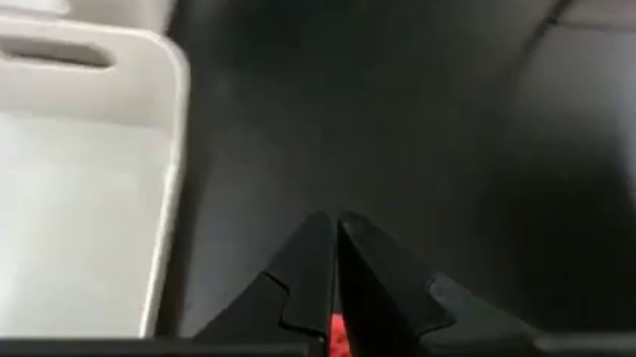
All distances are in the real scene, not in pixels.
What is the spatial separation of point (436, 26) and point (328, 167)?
13.9 cm

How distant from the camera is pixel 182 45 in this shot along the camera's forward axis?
12.39 inches

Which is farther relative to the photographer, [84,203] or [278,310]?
[84,203]

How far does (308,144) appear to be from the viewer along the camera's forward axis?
29.9cm

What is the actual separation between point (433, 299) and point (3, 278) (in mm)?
250

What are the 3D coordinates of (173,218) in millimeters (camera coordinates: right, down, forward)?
(-77, 21, 262)

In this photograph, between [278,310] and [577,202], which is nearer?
[278,310]

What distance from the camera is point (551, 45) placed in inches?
14.10

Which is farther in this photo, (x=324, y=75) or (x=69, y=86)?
(x=324, y=75)

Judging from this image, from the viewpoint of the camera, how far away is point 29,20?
21.6 centimetres

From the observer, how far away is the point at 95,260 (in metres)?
0.254

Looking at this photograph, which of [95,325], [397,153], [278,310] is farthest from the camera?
[397,153]

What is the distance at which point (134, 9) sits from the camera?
0.256 metres

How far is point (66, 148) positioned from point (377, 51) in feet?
0.671

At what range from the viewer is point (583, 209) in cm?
30.8

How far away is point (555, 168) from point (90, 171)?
0.917 feet

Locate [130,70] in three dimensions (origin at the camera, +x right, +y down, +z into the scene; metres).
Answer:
(-0.093, -0.054, 0.241)

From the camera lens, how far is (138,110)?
0.890 feet

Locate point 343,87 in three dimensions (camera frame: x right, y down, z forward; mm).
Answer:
(16, -59, 319)

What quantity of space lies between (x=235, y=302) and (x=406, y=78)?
28.2 centimetres

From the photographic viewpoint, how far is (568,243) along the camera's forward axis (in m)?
0.297

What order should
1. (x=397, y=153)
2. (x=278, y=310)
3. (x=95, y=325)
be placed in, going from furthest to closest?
(x=397, y=153), (x=95, y=325), (x=278, y=310)

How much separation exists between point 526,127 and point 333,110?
0.127m
